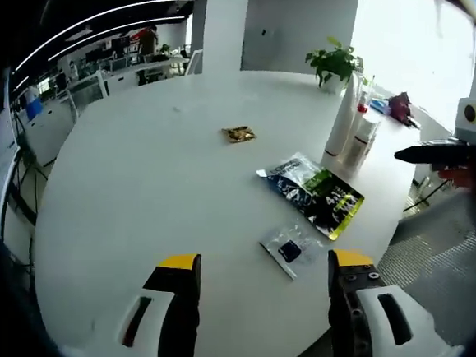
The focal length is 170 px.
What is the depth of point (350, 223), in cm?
23.2
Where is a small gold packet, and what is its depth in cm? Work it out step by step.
Location: (238, 134)
Edges: (225, 136), (253, 132)
Size in pixels = sqrt((253 - 225)^2 + (136 - 132)^2) = 28 px
True size ≈ 6.4 cm
Depth = focal length * true size / size in pixels = 170 * 6.4 / 28 = 38.9 cm
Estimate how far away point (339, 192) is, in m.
0.272
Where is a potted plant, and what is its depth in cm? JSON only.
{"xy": [334, 66], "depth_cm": 78.7}
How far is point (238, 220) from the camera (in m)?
0.220
